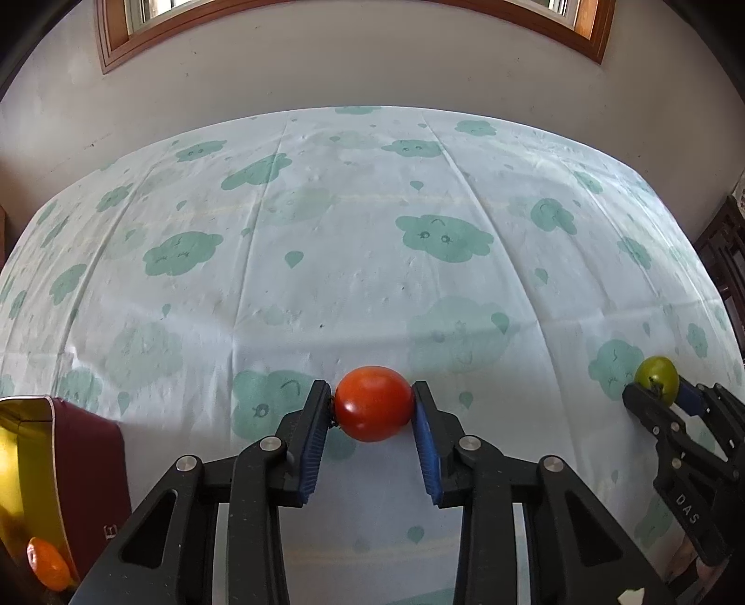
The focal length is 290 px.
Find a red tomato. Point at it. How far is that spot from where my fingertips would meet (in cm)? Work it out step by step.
Where the fingertips would meet: at (370, 390), depth ~ 13.1 cm
Red tomato: at (373, 399), depth ~ 10.1 cm
Ahead = object depth - fingertip depth = 10.1 - 13.1 = -3.0 cm
Right of the fingertips ~ 0.1 cm
Down from the fingertips ~ -0.4 cm
Distance = sqrt(ahead**2 + right**2 + down**2) = sqrt((-3.0)**2 + 0.1**2 + (-0.4)**2) = 3.0 cm
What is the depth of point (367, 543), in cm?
9.3
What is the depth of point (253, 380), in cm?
12.8
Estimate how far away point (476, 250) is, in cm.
17.8
